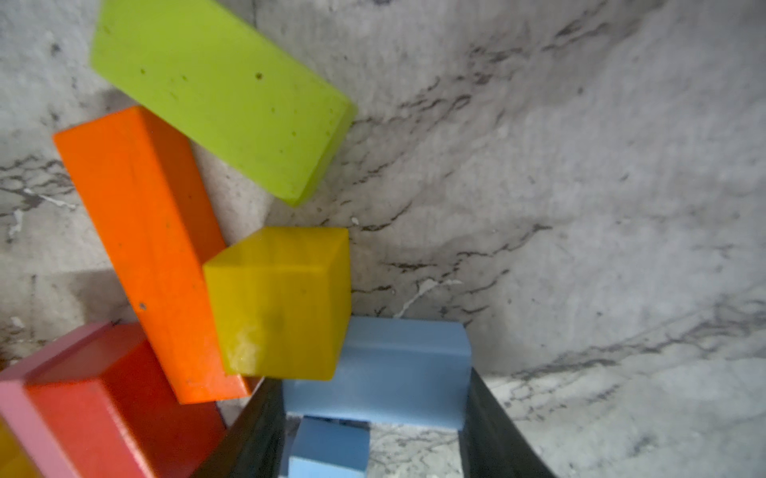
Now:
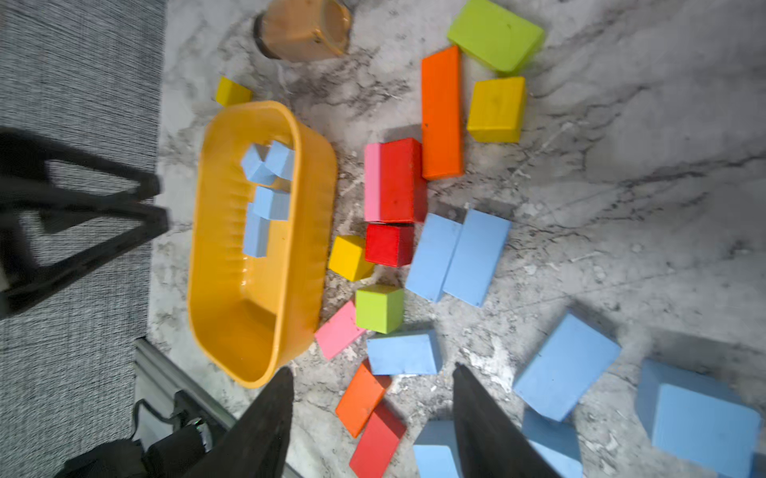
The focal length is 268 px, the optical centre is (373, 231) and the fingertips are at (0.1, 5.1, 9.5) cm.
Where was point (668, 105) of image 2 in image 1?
[576, 261]
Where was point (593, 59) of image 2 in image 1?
[457, 160]
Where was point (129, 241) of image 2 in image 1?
out of view
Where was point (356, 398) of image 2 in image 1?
out of view
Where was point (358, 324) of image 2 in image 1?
out of view
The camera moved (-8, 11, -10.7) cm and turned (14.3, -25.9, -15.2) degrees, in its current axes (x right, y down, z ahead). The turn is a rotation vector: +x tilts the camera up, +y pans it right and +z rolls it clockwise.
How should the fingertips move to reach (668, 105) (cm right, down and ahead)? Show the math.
Match in image 1: (576, 261)
Lens distortion: small
With the camera's turn undone = (576, 261) rotated by (-14.3, 25.9, 15.2) degrees = (915, 523)
Disparity in y = 523 - 105 = 418 px
Pixels from centre = 523 - 231 = 292 px
Depth = (focal length × move down - pixels from centre × move ahead) / disparity = (268 × 11 - 292 × (-10.7)) / 418 = (2948 - (-3124.4)) / 418 = 6072.4 / 418 = 14.5 cm
Right of the camera ≈ 16.1 cm
Down from the camera ≈ -6.4 cm
Offset = (right, down, depth) - fingertips = (16.1, -6.4, 14.5) - (0.1, 5.1, 9.5) = (16.0, -11.5, 5.0) cm
Between the fingers? no
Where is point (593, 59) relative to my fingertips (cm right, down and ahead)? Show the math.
Match in image 1: (457, 160)
Lens distortion: small
With the camera's turn undone = (457, 160) rotated by (-14.3, 25.9, 15.2) degrees = (632, 268)
Disparity in y = 268 - 59 = 209 px
Pixels from centre = 268 - 231 = 37 px
Depth = (focal length × move down - pixels from centre × move ahead) / disparity = (268 × 11 - 37 × (-10.7)) / 209 = (2948 - (-395.9)) / 209 = 3343.9 / 209 = 16.0 cm
Right of the camera ≈ 13.2 cm
Down from the camera ≈ -9.6 cm
Offset = (right, down, depth) - fingertips = (13.2, -9.6, 16.0) - (0.1, 5.1, 9.5) = (13.1, -14.7, 6.5) cm
Between the fingers? no
